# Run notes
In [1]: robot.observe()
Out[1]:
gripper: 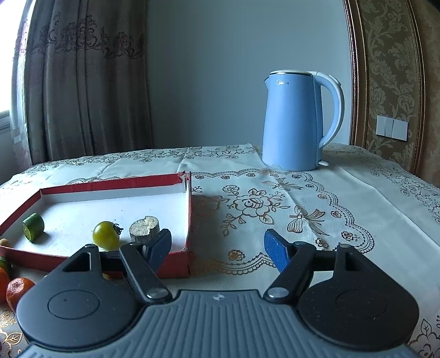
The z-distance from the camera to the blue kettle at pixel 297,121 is 420 mm.
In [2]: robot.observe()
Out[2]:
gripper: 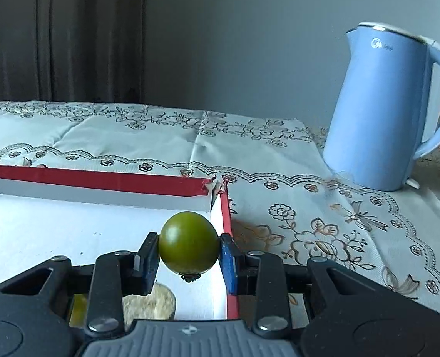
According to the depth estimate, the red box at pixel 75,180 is 260 mm from the camera.
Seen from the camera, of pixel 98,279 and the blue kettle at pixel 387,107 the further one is the blue kettle at pixel 387,107.
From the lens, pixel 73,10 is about 787 mm away.
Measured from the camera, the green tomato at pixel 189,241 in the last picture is 121 mm away.
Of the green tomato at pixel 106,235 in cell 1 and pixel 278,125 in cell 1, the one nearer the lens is the green tomato at pixel 106,235 in cell 1.
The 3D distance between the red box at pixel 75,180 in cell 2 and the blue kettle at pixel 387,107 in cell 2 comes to 398 mm.
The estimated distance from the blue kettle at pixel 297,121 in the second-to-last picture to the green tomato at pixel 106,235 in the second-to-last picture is 421 mm.
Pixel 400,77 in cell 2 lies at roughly 319 mm from the camera.
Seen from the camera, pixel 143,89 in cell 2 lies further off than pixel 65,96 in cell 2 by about 382 mm.
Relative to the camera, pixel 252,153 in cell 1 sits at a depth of 573 mm.
